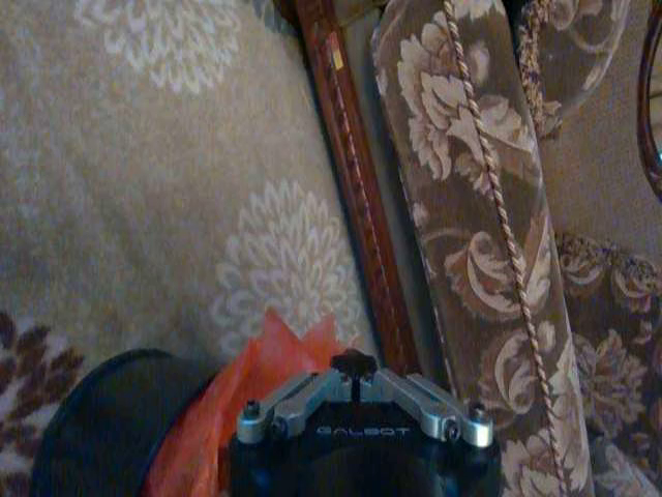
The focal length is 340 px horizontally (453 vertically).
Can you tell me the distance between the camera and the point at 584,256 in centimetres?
109.7

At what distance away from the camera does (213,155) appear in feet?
2.043

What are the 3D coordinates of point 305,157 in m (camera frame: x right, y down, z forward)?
(-0.074, -0.170, 0.811)

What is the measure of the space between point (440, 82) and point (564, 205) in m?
0.926

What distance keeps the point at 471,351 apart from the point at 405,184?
27.3 cm

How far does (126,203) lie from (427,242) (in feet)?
1.661

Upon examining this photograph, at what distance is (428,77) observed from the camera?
56.1 cm

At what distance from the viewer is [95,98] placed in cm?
47.9

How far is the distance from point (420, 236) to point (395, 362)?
0.310m

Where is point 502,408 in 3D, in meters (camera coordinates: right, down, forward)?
(0.324, 0.230, 0.655)

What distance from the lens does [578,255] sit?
1.101 metres

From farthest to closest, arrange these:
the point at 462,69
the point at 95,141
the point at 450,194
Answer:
the point at 450,194 > the point at 462,69 > the point at 95,141

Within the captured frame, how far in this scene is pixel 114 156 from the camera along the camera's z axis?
1.611ft

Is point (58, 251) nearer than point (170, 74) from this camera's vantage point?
Yes

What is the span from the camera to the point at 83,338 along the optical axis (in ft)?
1.438

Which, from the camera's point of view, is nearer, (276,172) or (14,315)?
(14,315)

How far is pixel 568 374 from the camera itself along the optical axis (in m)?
0.653

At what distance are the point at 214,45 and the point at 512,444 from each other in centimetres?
83.0

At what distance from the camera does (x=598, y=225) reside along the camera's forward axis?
120.7 centimetres

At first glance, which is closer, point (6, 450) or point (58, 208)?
point (6, 450)

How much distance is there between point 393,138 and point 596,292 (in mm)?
894

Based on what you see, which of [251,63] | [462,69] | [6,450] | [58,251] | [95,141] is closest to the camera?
[6,450]

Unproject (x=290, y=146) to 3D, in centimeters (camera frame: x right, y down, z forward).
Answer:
(-10.6, -18.2, 77.8)
